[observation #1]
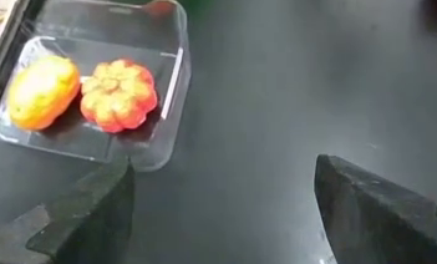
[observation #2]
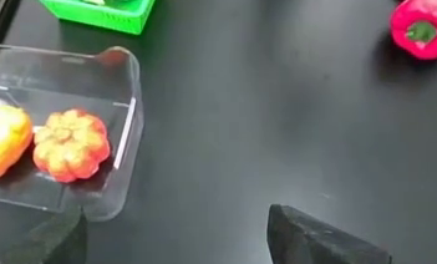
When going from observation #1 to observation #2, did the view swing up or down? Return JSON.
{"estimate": "up"}
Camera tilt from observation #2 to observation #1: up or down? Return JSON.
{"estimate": "down"}
